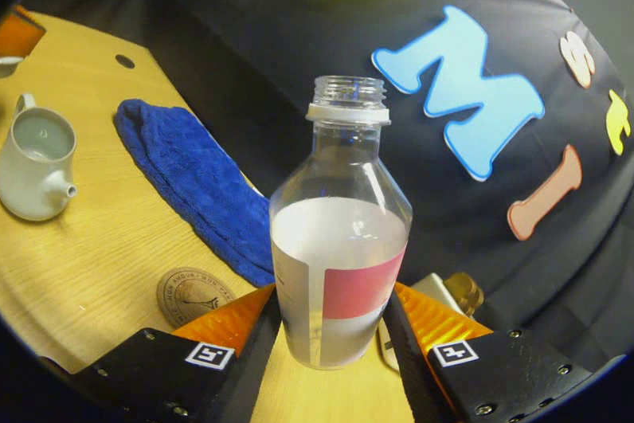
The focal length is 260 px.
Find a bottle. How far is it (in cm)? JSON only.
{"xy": [340, 234], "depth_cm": 7.6}
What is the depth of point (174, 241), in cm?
21.6
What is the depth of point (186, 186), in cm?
26.9
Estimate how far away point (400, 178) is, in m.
0.492
